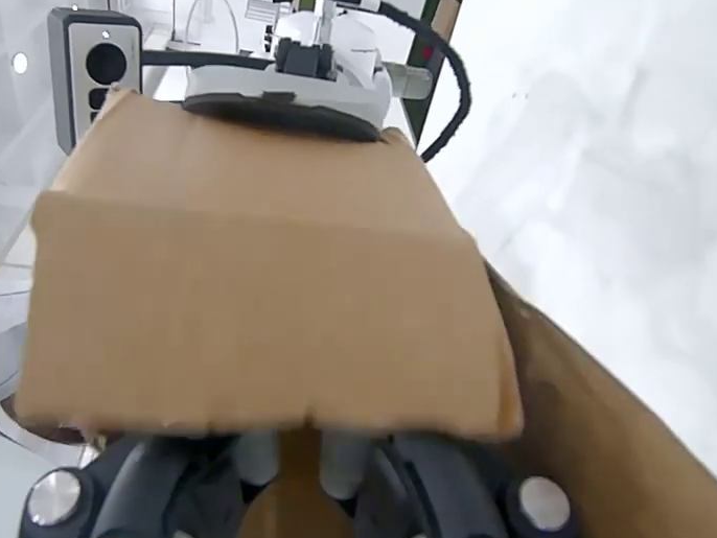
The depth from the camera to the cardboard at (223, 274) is 8.5 cm.
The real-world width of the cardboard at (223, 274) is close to 7.7 cm.
